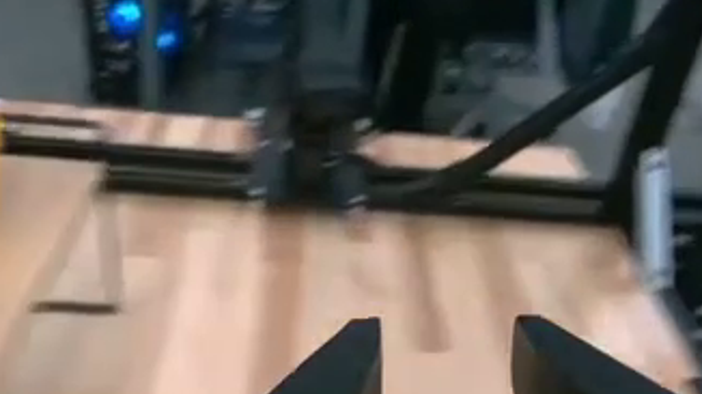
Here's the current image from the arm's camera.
The spot at pixel (x=214, y=179) is how far from the camera? Tell me briefly.
Answer: In camera coordinates, the spot at pixel (x=214, y=179) has a depth of 77.8 centimeters.
How far is the spot at pixel (x=115, y=289) from me, looking through this camera? Tell me briefly.
Answer: Looking through the camera, the spot at pixel (x=115, y=289) is about 62.9 centimeters away.
How far back from the lens is the spot at pixel (x=166, y=95)? Tell me briefly.
Answer: The spot at pixel (x=166, y=95) lies at roughly 257.8 centimeters from the camera.
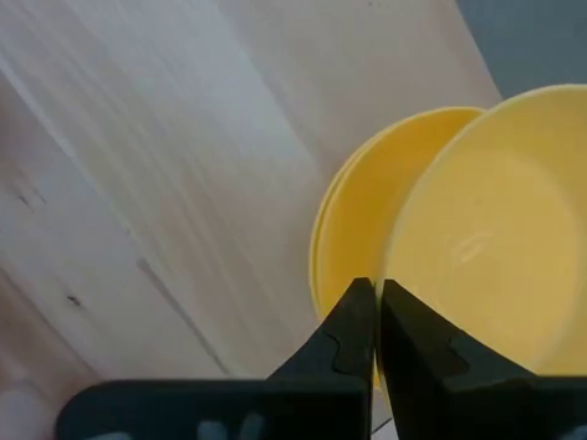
The spot at pixel (x=120, y=199) is how far from the camera? Tell me briefly.
Answer: In camera coordinates, the spot at pixel (x=120, y=199) has a depth of 18.4 centimeters.
How far is the spot at pixel (x=202, y=229) from me, looking through this camera? Tell me briefly.
Answer: Looking through the camera, the spot at pixel (x=202, y=229) is about 19.0 centimeters away.
How far back from the lens is the spot at pixel (x=457, y=39)? Tell me briefly.
Answer: The spot at pixel (x=457, y=39) lies at roughly 20.0 centimeters from the camera.
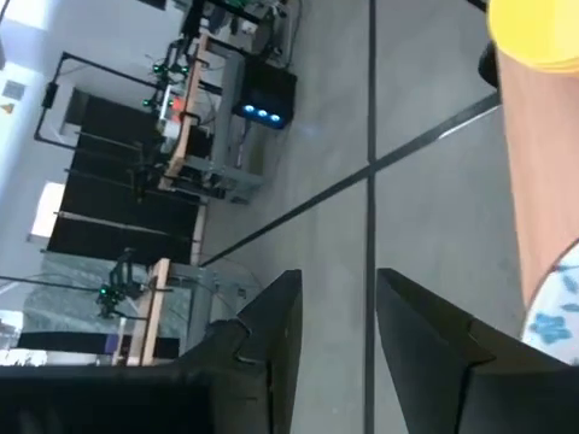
The spot at pixel (x=331, y=40) is how far from the camera? Tell me briefly.
Answer: In camera coordinates, the spot at pixel (x=331, y=40) has a depth of 295.6 centimeters.
How far is the spot at pixel (x=527, y=233) from me, looking through this camera? Tell me briefly.
Answer: Looking through the camera, the spot at pixel (x=527, y=233) is about 23.5 centimeters away.
How far back from the lens is the spot at pixel (x=173, y=60)? Tell me briefly.
Answer: The spot at pixel (x=173, y=60) lies at roughly 349.8 centimeters from the camera.
